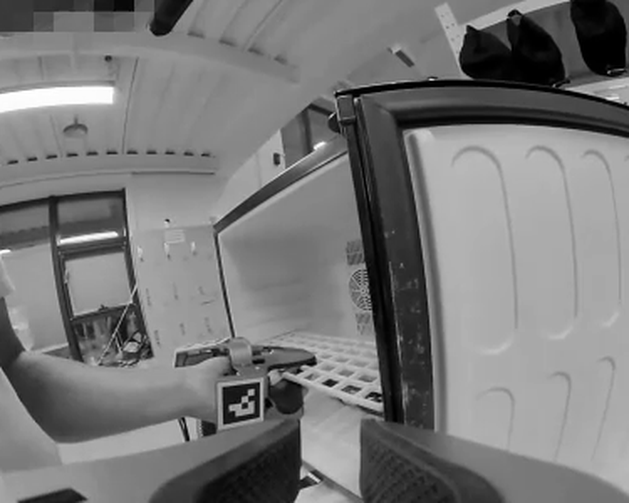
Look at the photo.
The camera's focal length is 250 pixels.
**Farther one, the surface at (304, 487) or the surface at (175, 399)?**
the surface at (304, 487)

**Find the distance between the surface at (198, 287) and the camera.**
102.6 inches

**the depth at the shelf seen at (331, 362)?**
13.4 inches

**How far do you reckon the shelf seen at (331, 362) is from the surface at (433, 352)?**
8.9 inches

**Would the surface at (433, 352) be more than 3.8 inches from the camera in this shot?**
yes

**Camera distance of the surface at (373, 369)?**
11.8 inches

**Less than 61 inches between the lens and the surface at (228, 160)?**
no

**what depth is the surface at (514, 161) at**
5.9 inches

